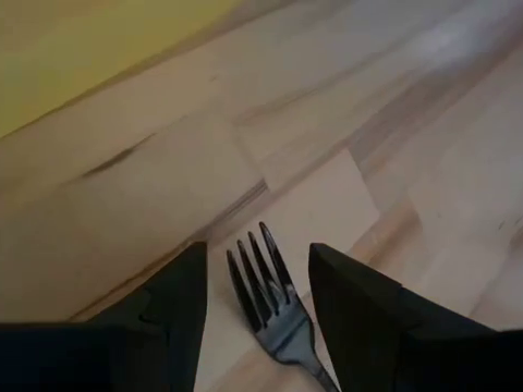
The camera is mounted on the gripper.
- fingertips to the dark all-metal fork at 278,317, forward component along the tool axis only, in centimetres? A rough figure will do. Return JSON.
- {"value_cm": 3}
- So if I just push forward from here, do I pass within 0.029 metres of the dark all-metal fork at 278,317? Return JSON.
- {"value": false}
